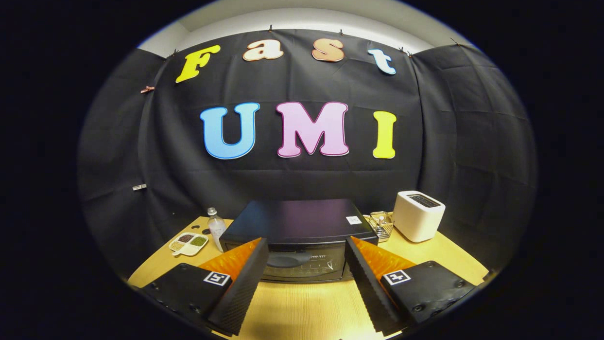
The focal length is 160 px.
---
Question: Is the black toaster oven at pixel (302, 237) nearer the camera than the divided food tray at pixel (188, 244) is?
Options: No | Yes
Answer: Yes

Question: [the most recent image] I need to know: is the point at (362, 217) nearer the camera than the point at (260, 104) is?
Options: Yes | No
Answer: Yes

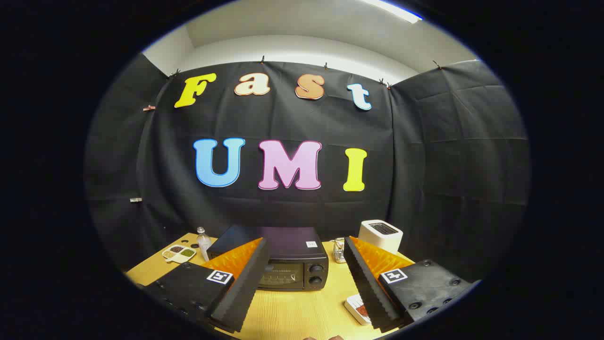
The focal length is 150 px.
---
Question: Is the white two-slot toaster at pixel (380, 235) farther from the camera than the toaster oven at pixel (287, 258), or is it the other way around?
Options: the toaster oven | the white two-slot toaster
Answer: the white two-slot toaster

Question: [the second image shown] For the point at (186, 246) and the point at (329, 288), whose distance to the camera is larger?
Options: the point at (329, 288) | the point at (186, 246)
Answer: the point at (186, 246)

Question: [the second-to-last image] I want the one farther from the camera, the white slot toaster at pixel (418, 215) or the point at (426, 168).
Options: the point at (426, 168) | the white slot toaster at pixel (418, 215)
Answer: the point at (426, 168)

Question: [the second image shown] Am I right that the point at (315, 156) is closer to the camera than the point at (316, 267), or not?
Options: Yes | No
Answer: No

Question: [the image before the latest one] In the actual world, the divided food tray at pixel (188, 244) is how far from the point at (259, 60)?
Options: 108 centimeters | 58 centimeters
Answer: 108 centimeters

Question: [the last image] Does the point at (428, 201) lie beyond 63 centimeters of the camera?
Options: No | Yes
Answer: Yes

